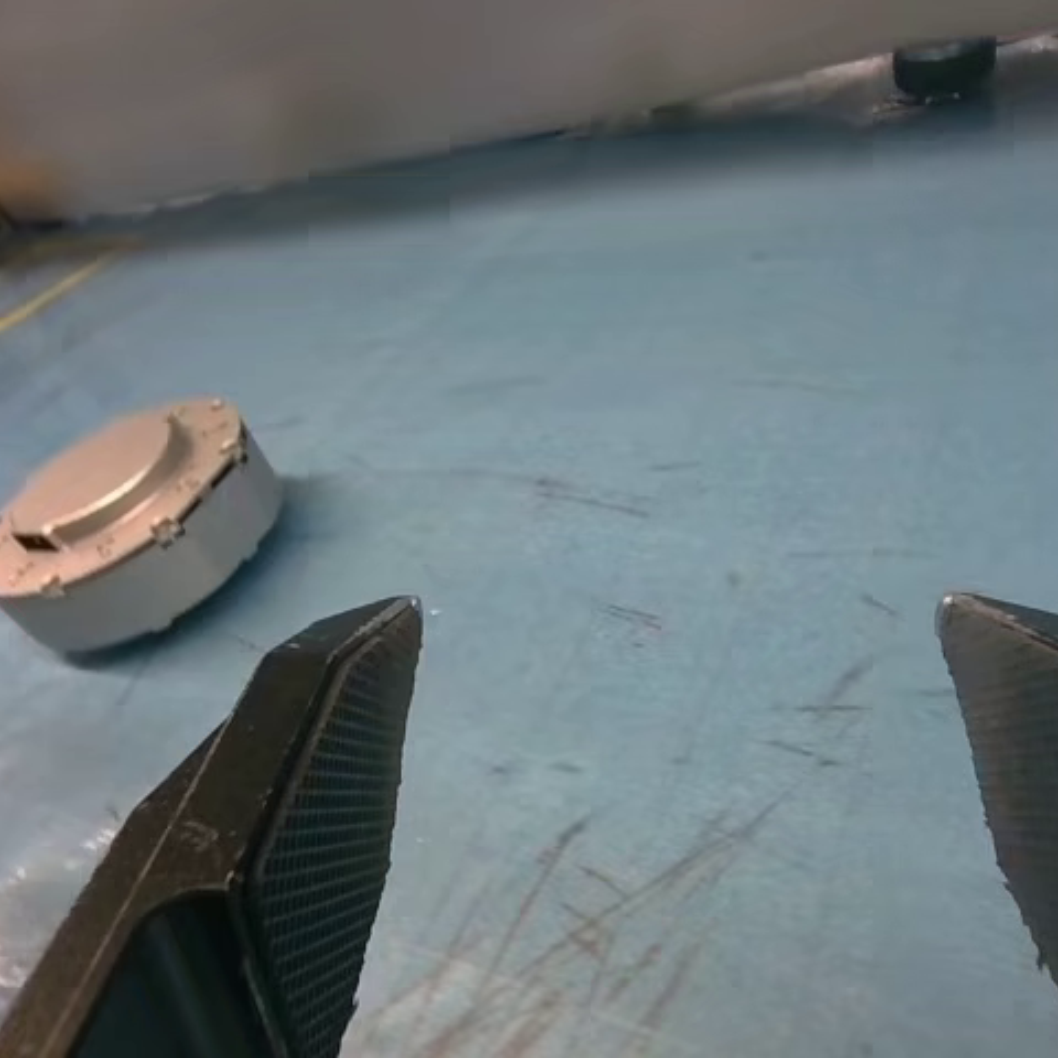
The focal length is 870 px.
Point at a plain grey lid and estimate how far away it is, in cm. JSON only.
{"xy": [109, 474], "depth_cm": 28.2}
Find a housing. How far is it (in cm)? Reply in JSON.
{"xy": [126, 523], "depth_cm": 27.1}
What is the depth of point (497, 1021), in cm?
16.6
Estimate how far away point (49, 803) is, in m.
0.25
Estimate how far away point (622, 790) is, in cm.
19.6
